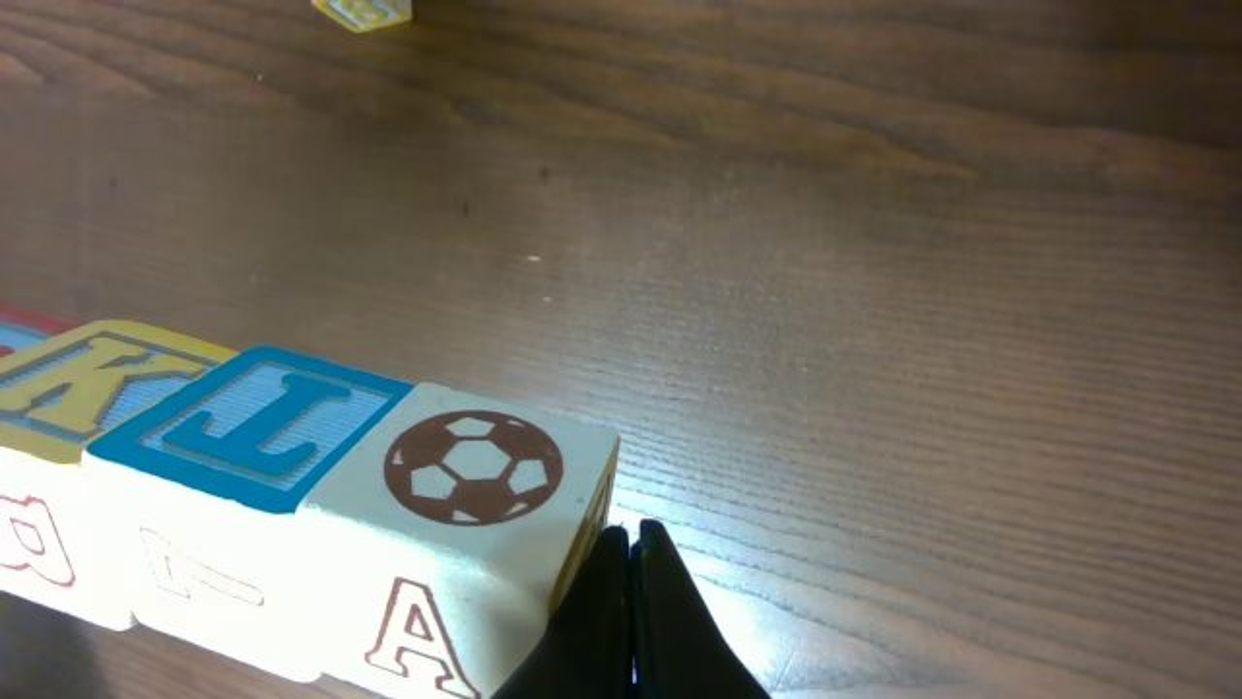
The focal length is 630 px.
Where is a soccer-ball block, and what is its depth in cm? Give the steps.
Location: (472, 465)
Edges: (385, 468), (561, 468)
Size in the image = 561 − 385 = 176 px
Real size ≈ 2.3 cm
Distance from the camera = focal length × real size ÷ size in the image = 630 × 2.3 ÷ 176 = 8.2 cm
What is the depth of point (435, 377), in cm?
27.4
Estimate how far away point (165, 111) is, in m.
0.30
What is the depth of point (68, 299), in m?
0.32
